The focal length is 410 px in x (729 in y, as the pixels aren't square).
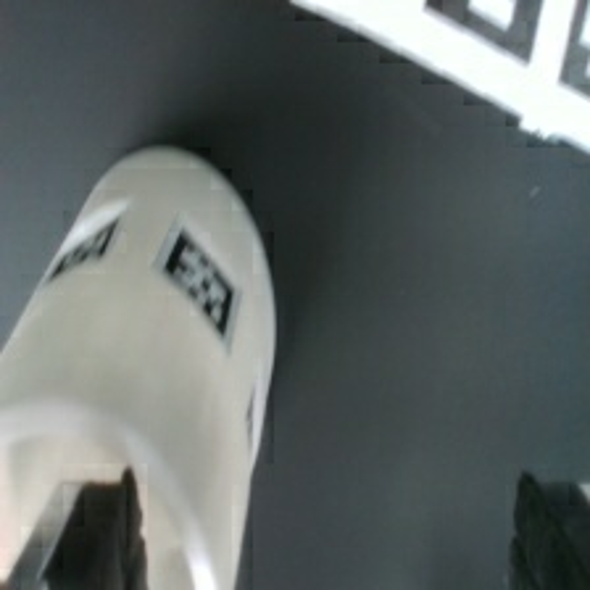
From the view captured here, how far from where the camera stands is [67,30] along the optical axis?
0.158 m

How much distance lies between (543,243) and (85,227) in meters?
0.186

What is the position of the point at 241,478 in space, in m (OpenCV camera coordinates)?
(-0.017, 0.031, 0.121)

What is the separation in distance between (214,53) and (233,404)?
0.272 ft

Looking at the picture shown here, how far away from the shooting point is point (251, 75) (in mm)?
166

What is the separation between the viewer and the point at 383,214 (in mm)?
179

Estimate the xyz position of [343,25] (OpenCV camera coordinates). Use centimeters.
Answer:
(1.8, -5.9, 16.5)

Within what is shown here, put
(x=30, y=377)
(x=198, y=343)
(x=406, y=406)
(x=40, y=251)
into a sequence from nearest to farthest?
(x=30, y=377) → (x=198, y=343) → (x=40, y=251) → (x=406, y=406)

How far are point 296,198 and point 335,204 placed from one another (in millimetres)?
17

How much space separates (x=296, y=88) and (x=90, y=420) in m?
0.107

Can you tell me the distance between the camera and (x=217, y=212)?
0.155 meters

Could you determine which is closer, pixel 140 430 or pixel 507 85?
pixel 140 430

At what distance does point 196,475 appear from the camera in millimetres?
103

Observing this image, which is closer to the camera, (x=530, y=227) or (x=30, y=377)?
(x=30, y=377)

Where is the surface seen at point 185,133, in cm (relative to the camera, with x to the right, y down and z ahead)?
(-4.6, -3.6, 16.7)

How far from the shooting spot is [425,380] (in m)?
0.193

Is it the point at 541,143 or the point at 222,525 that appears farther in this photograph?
the point at 541,143

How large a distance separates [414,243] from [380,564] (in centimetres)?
9.2

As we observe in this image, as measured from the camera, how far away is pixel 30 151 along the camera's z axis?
0.164 m

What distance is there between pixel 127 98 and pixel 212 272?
2.41 inches

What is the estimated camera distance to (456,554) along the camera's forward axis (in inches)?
8.26

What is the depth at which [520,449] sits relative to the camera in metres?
0.203

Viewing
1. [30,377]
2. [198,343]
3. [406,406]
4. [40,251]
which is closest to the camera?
[30,377]
